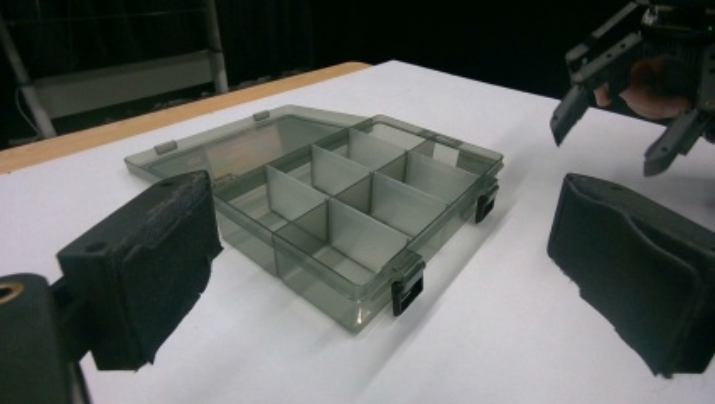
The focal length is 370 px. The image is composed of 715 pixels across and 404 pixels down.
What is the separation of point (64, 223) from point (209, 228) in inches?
10.12

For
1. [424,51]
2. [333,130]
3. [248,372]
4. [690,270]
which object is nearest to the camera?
[690,270]

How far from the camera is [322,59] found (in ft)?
6.78

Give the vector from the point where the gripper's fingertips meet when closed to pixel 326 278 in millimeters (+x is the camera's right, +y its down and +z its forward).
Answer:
(-26, 37, 78)

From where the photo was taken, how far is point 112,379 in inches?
6.97

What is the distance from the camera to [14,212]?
27.4 centimetres

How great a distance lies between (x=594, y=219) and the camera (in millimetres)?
77

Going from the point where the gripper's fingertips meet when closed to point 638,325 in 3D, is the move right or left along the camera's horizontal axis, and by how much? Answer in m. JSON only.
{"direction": "right", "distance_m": 0.045}

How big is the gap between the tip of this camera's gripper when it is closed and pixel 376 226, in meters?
0.12

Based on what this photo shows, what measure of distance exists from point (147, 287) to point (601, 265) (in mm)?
90

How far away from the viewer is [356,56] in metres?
1.82

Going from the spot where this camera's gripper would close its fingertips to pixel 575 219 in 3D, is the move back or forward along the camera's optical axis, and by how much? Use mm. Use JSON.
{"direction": "back", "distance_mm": 29}

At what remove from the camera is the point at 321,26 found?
1.97m

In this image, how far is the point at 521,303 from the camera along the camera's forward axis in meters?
0.23

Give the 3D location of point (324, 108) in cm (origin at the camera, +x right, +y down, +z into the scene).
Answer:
(-4.4, -12.5, 48.7)

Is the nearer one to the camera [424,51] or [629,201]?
[629,201]

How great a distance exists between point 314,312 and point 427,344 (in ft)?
0.22

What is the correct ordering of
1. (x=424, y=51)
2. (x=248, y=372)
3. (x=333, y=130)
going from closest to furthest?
(x=248, y=372), (x=333, y=130), (x=424, y=51)

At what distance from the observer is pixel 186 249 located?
0.08 metres

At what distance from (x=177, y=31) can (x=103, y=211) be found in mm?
1606

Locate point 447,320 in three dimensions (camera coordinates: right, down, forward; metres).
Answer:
(0.053, 0.070, 0.217)

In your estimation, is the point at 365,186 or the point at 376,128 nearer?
the point at 365,186

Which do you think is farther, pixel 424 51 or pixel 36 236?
pixel 424 51

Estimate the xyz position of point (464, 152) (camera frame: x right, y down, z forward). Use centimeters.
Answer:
(9.5, -4.4, 32.4)

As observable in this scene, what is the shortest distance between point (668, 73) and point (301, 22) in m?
1.94

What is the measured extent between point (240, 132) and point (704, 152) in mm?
547

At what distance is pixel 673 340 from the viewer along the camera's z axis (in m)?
0.06
